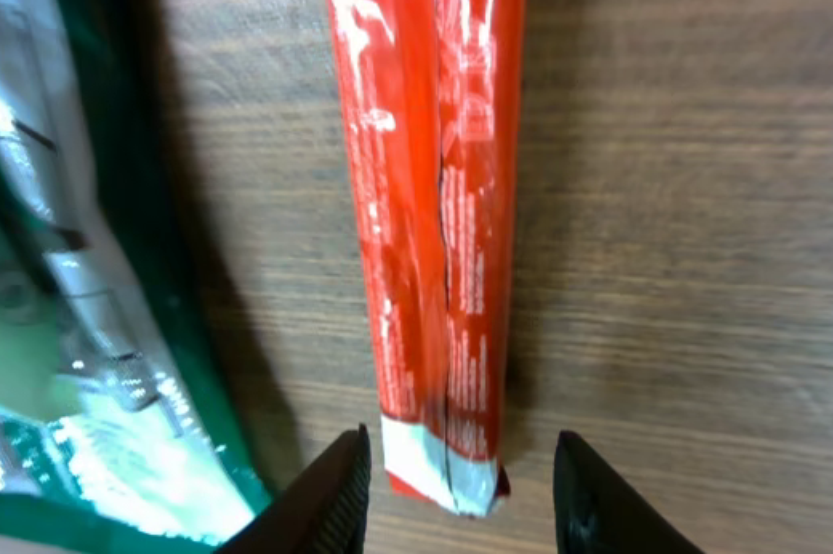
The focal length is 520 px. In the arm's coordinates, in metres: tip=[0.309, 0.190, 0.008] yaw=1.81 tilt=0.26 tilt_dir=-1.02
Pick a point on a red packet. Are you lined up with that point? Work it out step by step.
Red packet: at (428, 32)
Spot straight below the gripper: (463, 443)
Offset right in the image ≈ -0.007 m
Offset up in the image ≈ 0.070 m
Image right, in the arm's axes = (cos(yaw), sin(yaw)) = (cos(1.81), sin(1.81)) = (-0.237, 0.972)
Image up, in the arm's axes = (-sin(yaw), cos(yaw)) = (-0.972, -0.237)
Move = offset right × image right + offset up × image up = -0.007 × (-0.237, 0.972) + 0.070 × (-0.972, -0.237) = (-0.066, -0.023) m
New position = tip + move = (0.309, 0.190) + (-0.066, -0.023) = (0.243, 0.167) m
Length of the move = √((-0.066)² + (-0.023)²) = 0.070 m
Lined up (within 0.02 m)? 0.070 ≥ 0.02, so no
